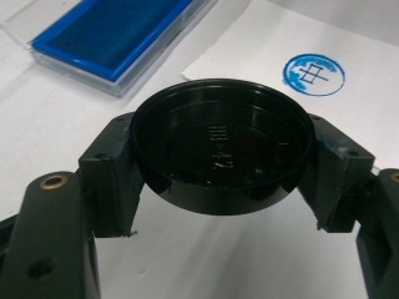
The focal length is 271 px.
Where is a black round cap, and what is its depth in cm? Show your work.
Position in the image: (221, 142)
Edges: (131, 147), (313, 147)
Apparent size = 313 − 131 = 182 px
True size ≈ 5.4 cm
Depth = focal length × true size / apparent size = 271 × 5.4 / 182 = 8.0 cm
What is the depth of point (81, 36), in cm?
20.2
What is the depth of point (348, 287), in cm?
11.8
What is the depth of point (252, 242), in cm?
13.1
